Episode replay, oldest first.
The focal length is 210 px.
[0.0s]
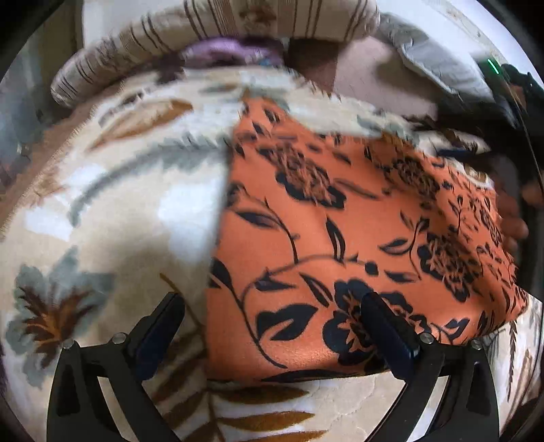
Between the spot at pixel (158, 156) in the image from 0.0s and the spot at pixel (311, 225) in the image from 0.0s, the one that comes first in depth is the spot at pixel (311, 225) in the image from 0.0s.
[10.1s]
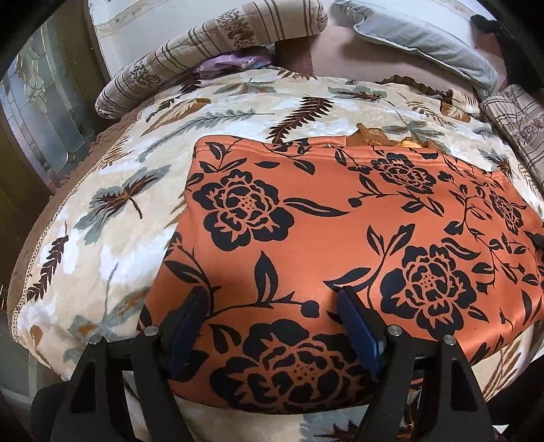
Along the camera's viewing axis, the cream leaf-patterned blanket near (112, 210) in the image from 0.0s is 14.0 cm out.
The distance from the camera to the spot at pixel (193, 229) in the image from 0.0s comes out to 14.4 cm.
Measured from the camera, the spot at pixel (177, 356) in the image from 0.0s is 9.6 cm away.
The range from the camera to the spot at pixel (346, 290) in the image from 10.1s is 10.1 cm.
